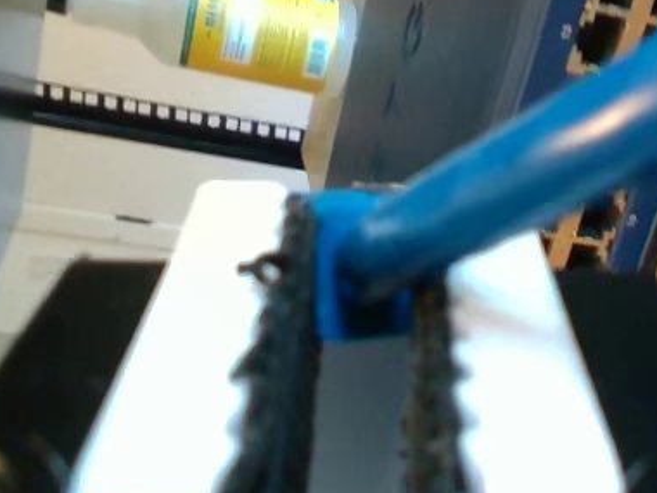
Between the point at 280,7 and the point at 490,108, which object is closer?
the point at 490,108

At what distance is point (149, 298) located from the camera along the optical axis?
0.089 meters

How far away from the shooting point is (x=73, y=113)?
86.0cm

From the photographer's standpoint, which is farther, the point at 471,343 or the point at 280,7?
the point at 280,7

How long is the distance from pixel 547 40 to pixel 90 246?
2.662 m

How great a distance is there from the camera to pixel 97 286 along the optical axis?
0.091m

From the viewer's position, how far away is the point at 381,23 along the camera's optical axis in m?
0.422

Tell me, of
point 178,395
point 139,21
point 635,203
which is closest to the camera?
point 178,395

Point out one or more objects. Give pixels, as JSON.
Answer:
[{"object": "cable", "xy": [656, 94]}]

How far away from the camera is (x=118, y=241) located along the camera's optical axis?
281.0 centimetres

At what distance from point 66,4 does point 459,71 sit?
44.5 centimetres

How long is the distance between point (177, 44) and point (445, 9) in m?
0.393

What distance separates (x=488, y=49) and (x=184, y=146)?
65.0 centimetres

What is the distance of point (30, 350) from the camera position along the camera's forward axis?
82 mm

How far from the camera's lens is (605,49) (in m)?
0.241

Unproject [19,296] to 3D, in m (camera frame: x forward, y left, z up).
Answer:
(2.851, 0.812, -0.132)

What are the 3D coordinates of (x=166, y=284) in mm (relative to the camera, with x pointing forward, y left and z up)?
(91, 14, -3)

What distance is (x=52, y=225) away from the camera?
2.790 metres
